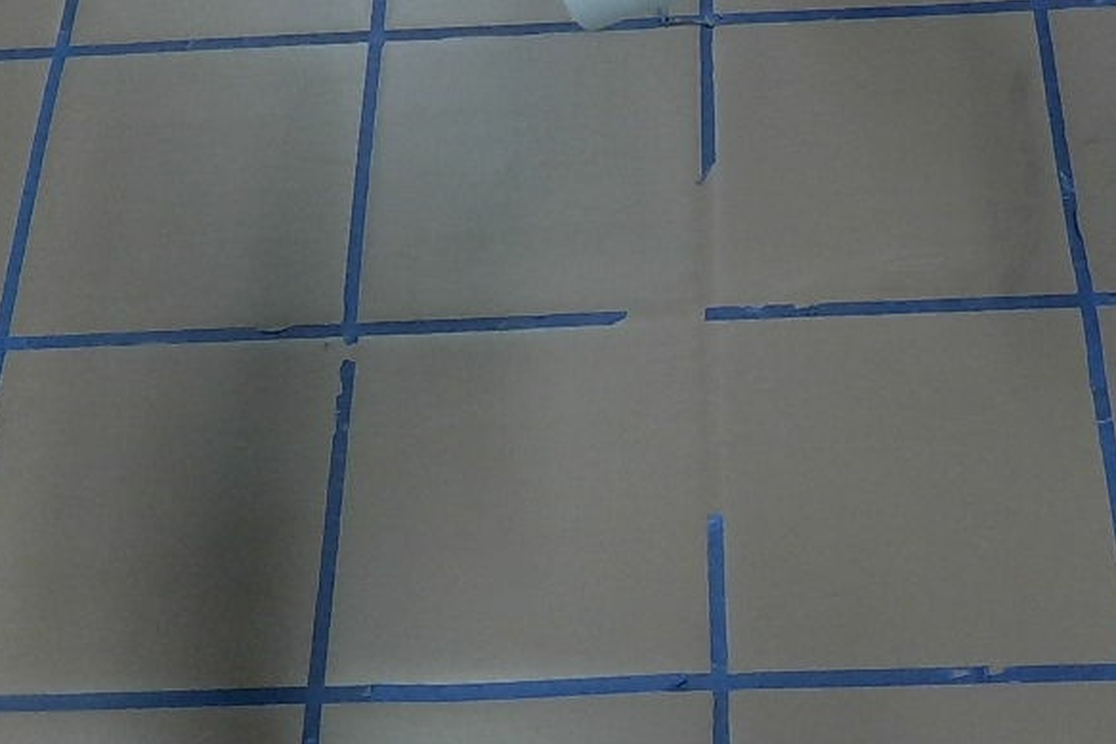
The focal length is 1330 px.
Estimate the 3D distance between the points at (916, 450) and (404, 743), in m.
0.355
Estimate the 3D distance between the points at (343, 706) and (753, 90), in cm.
49.5
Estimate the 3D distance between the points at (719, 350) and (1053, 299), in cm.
22.1
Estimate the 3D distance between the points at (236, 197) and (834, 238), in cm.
42.1
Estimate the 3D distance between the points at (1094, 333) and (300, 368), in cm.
52.0
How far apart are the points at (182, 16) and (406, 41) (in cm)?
17.6
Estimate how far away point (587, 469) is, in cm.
84.2
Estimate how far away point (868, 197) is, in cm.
91.3
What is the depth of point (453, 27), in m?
0.990
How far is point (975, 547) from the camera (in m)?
0.807
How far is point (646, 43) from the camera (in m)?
0.979
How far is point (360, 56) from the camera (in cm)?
98.6
